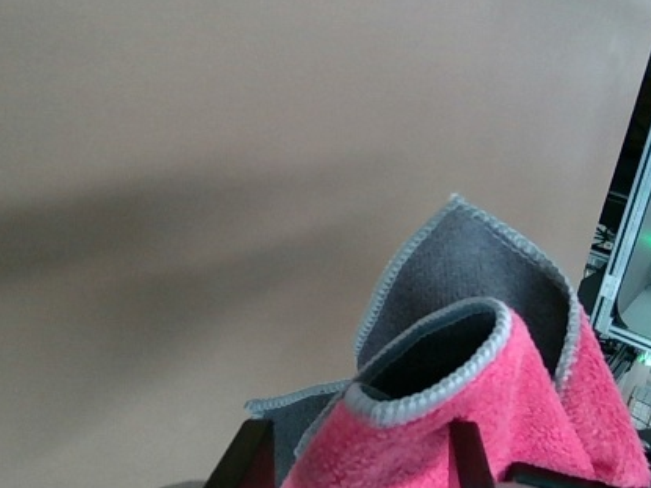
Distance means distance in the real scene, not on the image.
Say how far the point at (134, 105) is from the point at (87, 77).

3.3 cm

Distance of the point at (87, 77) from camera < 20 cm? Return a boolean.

false

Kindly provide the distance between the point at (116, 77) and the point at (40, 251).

10.5 cm

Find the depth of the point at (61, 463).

41.9 cm

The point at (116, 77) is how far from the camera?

35.1 cm

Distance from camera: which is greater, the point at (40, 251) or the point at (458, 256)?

the point at (40, 251)

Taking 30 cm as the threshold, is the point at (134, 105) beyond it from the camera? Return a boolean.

true

